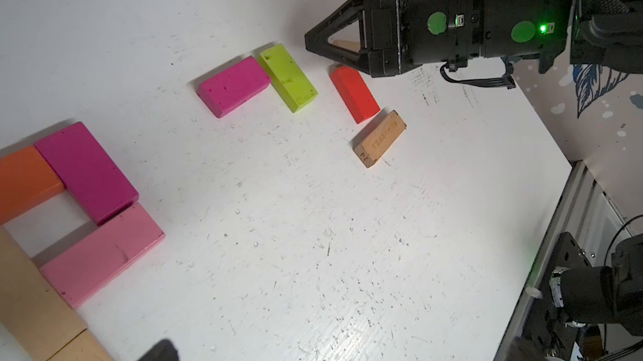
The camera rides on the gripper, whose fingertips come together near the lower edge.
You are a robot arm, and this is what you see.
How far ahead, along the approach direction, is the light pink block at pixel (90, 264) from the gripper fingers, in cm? Around 9.1 centimeters
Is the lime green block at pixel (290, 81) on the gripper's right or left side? Left
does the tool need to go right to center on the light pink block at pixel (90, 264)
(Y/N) N
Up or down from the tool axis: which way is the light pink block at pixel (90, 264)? Down
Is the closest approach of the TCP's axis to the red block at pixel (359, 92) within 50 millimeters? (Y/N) Y
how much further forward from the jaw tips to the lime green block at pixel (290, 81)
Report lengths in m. Around 0.258 meters
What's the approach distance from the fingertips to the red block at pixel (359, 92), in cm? Around 30.0 centimeters
